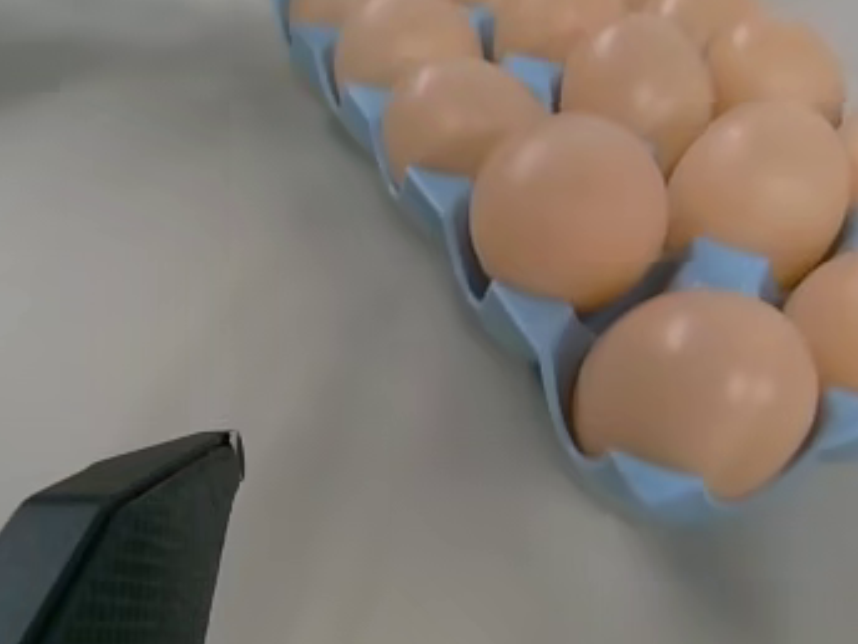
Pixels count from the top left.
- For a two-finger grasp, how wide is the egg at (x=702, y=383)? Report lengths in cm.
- 4.3 cm
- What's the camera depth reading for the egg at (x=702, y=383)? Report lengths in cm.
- 17.6 cm
